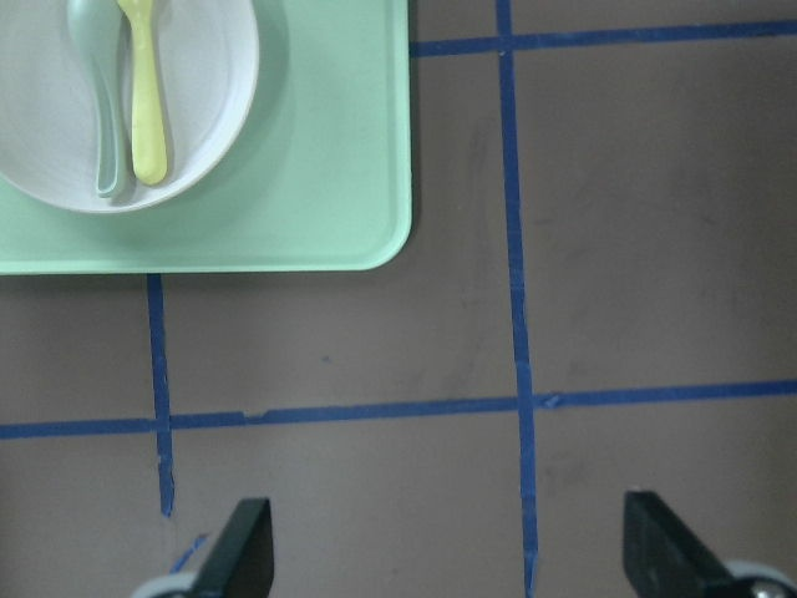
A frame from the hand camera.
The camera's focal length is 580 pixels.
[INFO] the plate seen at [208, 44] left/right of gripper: Left
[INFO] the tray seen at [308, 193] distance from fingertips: 27 centimeters
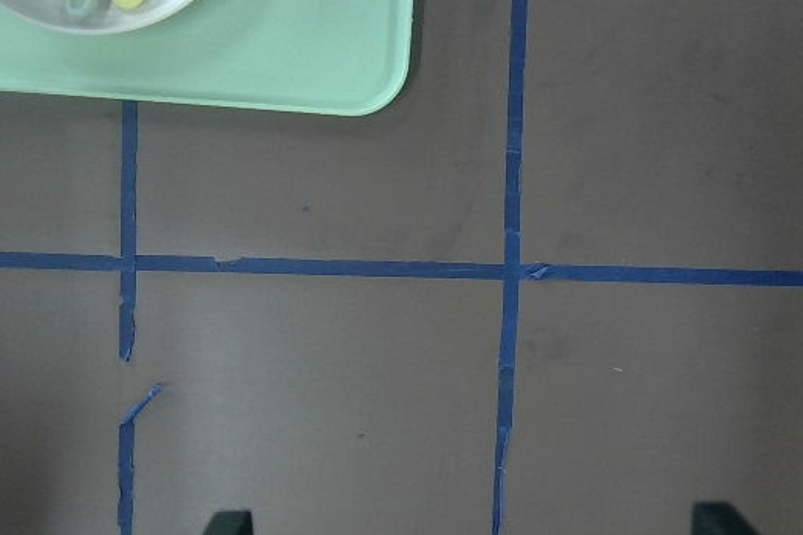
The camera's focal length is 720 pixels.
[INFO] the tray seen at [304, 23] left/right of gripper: Left
